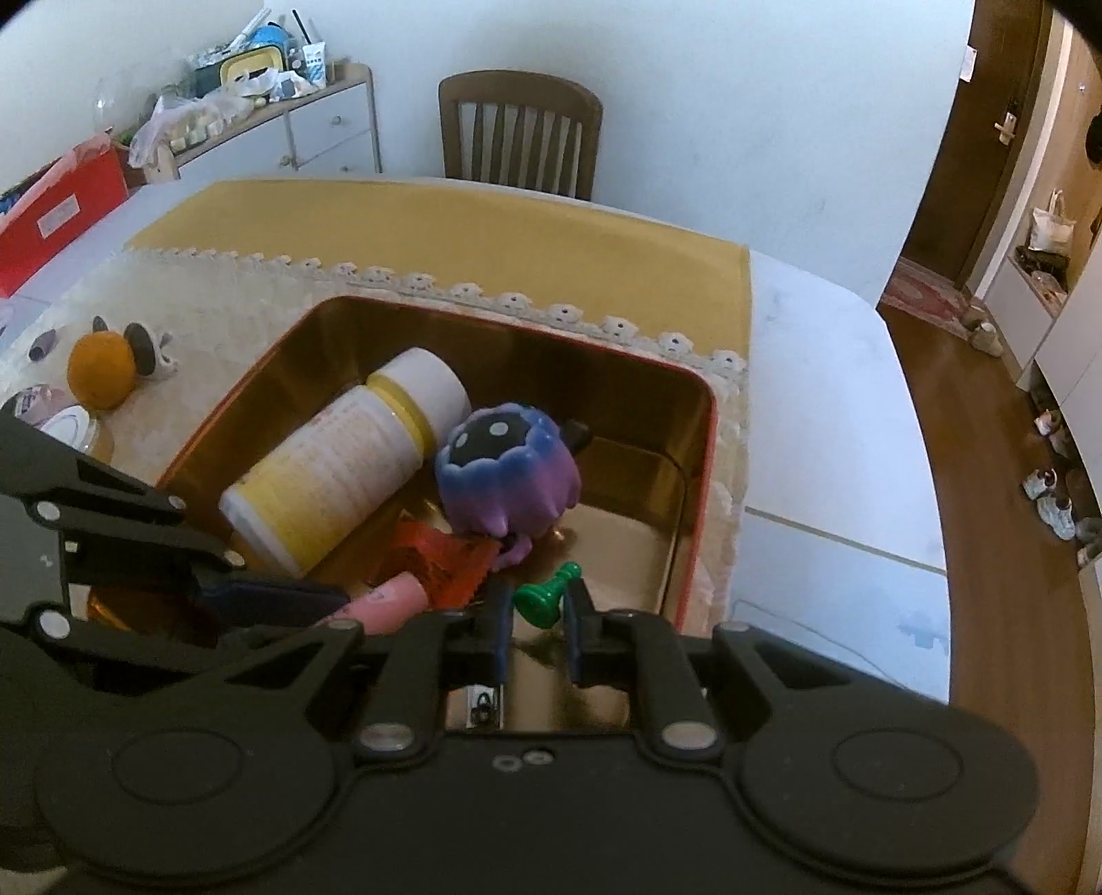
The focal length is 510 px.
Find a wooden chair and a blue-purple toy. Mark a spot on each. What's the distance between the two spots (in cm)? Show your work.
Wooden chair: pixel (521, 131), depth ≈ 93.0 cm
Blue-purple toy: pixel (507, 476), depth ≈ 16.8 cm
Gap across the image ≈ 73.2 cm
Depth gap = 93.0 − 16.8 = 76.2 cm
Distance = √(gap across the image² + depth gap²) = √(73.2² + 76.2²) = 105.7 cm
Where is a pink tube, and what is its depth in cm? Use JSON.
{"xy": [386, 603], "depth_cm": 16.2}
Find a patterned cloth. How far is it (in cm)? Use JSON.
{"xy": [207, 331], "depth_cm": 30.3}
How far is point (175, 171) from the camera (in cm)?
57.5
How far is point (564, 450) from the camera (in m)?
0.176
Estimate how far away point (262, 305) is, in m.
0.319
